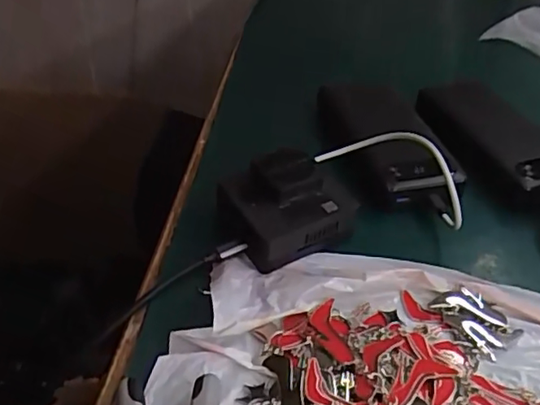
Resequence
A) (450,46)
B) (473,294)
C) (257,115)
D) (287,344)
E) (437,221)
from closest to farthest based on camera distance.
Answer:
(287,344) < (473,294) < (437,221) < (450,46) < (257,115)

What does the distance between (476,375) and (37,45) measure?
99.1cm

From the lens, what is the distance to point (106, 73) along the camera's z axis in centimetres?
106.4

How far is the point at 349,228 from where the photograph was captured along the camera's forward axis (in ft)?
1.302

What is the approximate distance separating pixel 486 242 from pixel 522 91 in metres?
0.201

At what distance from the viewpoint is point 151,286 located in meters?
0.361

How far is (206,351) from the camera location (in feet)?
1.058

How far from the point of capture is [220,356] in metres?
0.322

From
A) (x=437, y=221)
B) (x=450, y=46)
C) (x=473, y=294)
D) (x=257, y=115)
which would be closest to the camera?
(x=473, y=294)

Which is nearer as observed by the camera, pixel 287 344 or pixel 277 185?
pixel 287 344

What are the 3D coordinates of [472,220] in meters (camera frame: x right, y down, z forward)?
(0.156, 0.014, 0.438)

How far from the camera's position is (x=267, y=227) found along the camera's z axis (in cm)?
36.8

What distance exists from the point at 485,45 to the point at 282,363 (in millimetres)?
518

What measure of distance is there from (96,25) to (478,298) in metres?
0.900

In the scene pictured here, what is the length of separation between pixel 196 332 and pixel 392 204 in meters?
0.186

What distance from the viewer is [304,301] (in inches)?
13.55

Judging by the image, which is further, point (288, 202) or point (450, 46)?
point (450, 46)

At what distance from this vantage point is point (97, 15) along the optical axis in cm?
102.4

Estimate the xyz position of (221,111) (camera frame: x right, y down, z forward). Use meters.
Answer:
(-0.082, -0.154, 0.966)

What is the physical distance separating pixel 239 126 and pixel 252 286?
2.126 ft

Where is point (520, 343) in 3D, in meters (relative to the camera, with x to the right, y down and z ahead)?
(0.150, 0.085, 0.341)

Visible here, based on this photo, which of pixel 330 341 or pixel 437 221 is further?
pixel 437 221

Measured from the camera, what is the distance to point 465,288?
372mm
